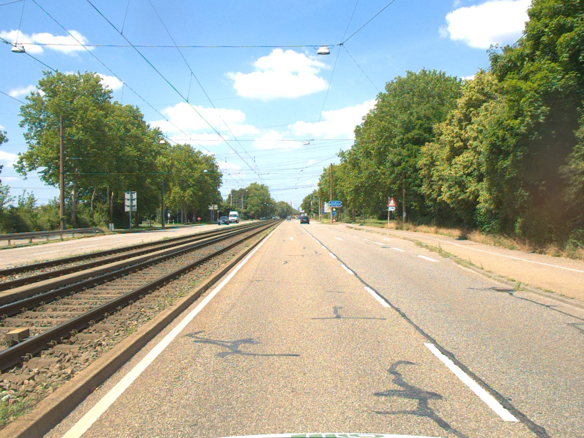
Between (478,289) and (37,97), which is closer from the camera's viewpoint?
(478,289)

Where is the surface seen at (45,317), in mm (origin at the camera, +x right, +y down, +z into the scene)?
(-4001, 1521, 9671)

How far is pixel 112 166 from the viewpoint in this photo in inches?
2765

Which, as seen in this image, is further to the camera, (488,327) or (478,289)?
(478,289)

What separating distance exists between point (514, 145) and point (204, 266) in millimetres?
12633

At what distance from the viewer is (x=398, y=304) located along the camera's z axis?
11019mm

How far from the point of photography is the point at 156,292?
12236mm

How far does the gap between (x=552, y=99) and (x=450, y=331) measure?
1463 cm

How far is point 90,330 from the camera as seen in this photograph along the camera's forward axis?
808cm

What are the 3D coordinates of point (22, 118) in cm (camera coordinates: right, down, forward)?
(-2950, -1054, 6523)

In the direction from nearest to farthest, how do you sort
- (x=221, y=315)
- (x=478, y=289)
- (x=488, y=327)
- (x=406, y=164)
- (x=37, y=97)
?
(x=488, y=327), (x=221, y=315), (x=478, y=289), (x=406, y=164), (x=37, y=97)

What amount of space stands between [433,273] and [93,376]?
1318cm

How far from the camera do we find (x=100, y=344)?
7.32m

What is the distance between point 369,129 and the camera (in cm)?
7437

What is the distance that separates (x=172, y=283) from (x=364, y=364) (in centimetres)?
840

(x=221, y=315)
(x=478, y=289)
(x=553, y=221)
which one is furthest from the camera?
(x=553, y=221)

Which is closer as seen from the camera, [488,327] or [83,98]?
[488,327]

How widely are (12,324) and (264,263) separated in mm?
11621

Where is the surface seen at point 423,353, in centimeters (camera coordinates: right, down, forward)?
(156, 152, 693)

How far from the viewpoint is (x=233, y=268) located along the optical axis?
17.9 meters

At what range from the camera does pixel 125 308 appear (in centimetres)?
987

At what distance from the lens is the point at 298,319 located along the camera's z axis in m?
9.29

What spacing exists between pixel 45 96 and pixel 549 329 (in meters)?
66.5
